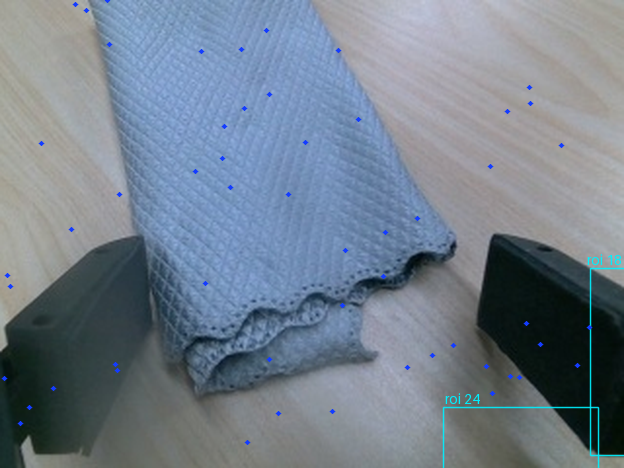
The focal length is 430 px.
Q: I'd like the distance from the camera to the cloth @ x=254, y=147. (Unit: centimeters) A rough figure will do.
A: 11cm
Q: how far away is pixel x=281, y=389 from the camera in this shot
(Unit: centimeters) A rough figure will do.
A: 9cm
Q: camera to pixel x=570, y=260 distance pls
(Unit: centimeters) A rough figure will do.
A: 8cm
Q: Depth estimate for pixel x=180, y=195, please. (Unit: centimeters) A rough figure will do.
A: 11cm
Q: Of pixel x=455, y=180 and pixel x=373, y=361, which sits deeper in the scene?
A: pixel x=455, y=180
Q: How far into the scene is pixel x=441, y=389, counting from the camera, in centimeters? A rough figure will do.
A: 10cm
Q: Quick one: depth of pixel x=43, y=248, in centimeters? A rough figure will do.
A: 11cm
